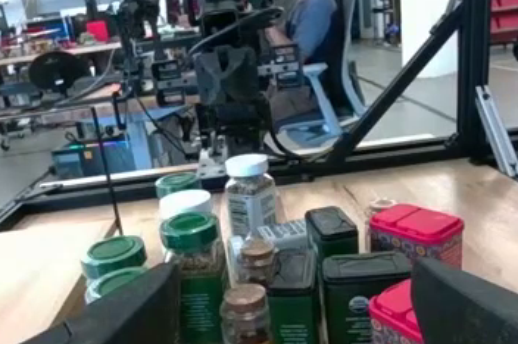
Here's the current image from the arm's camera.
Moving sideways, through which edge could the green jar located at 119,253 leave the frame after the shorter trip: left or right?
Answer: left
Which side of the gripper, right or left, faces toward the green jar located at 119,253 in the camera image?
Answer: left
